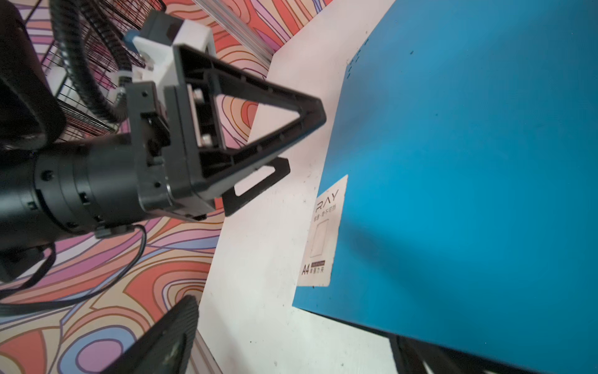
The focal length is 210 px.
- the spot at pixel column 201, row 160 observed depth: 10.3 cm
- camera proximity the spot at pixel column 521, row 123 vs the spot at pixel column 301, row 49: the spot at pixel column 521, row 123
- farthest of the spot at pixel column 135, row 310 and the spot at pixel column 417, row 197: the spot at pixel column 135, row 310
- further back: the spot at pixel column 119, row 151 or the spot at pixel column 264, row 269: the spot at pixel column 264, row 269
